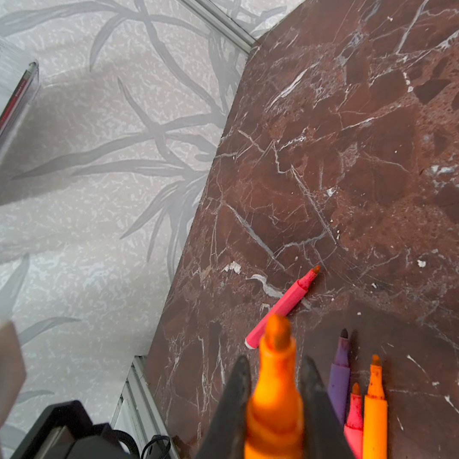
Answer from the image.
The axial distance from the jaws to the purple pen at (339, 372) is 9cm.
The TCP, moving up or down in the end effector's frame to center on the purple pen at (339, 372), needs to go 12cm down.
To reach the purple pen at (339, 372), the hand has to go right.
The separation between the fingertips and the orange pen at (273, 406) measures 3cm.
